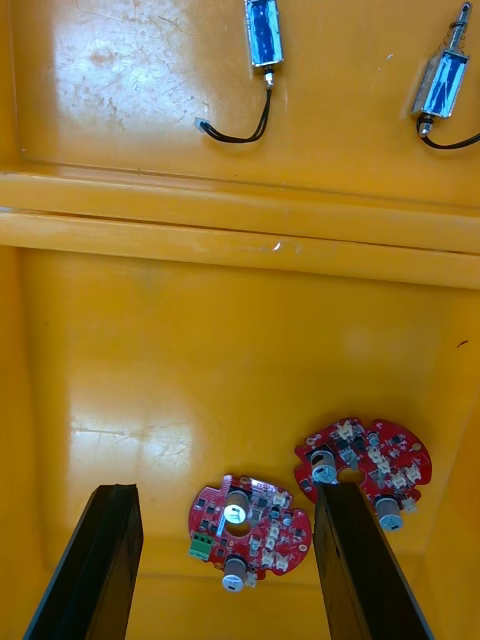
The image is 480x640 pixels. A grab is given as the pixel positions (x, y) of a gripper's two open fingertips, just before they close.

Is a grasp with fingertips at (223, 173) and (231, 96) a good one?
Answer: Yes

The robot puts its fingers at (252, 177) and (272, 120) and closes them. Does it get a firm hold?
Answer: No

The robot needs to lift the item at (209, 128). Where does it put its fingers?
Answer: [[227, 165], [234, 109]]

